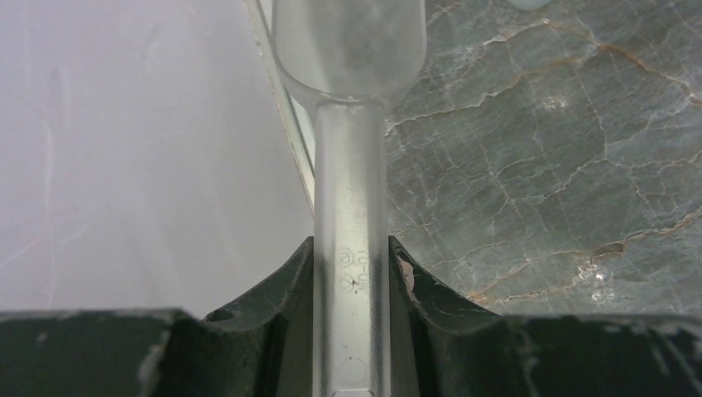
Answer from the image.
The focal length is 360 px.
How far is the spot at pixel (151, 35) from where the picture was taken?
Answer: about 213 millimeters
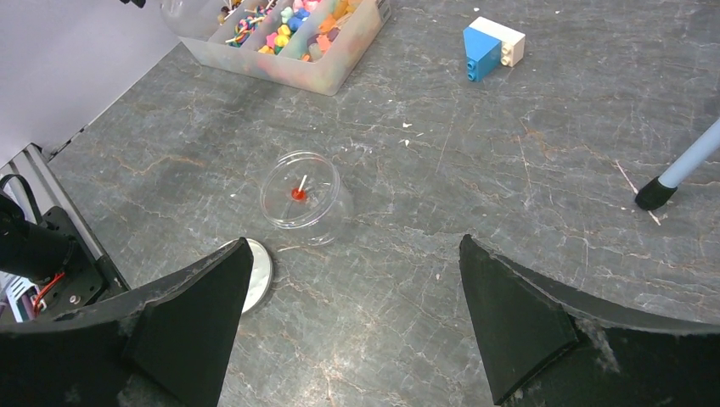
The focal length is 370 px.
How far is the spot at pixel (169, 355) from where the picture was taken?
Answer: about 85 millimeters
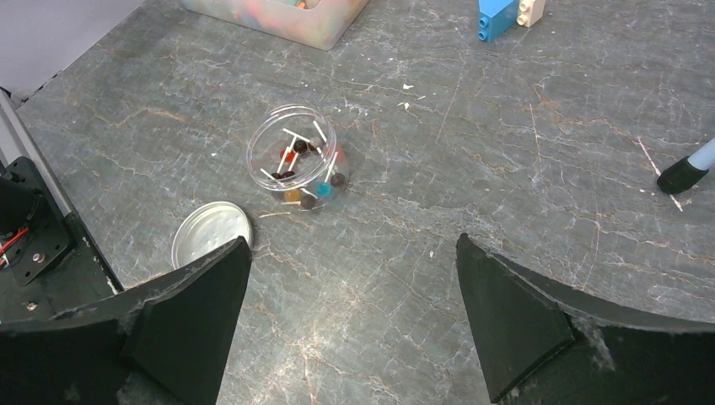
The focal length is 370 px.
How far is the spot at pixel (642, 268) from where the picture was taken?
Answer: about 259 millimeters
